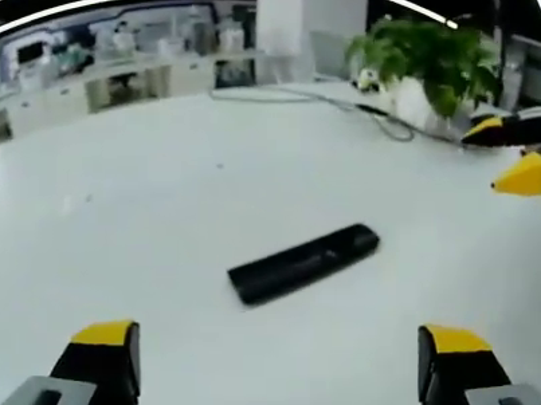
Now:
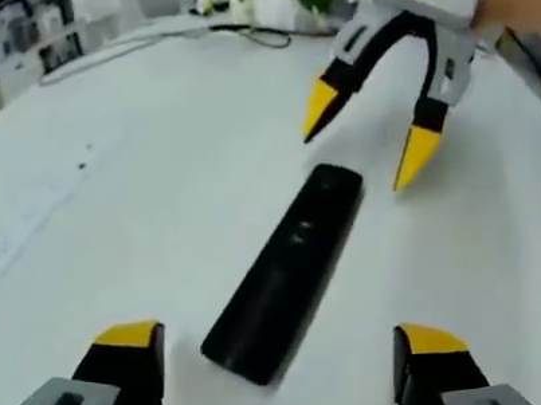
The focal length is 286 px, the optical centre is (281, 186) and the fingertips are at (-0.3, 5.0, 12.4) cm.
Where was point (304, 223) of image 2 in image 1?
[330, 252]
